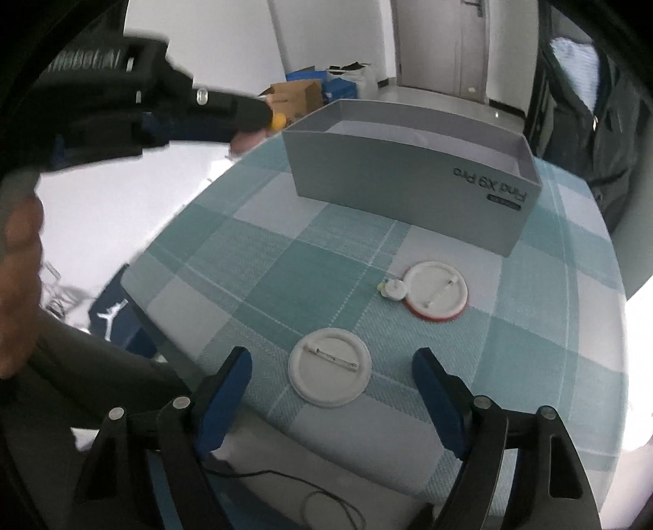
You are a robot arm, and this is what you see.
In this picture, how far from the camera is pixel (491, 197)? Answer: roughly 0.124 meters
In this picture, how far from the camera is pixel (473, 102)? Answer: roughly 1.520 meters
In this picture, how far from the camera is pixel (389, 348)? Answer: roughly 0.126 meters
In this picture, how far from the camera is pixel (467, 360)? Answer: roughly 0.115 meters
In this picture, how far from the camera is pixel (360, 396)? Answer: roughly 0.113 meters
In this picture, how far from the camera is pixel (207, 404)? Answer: roughly 0.067 meters
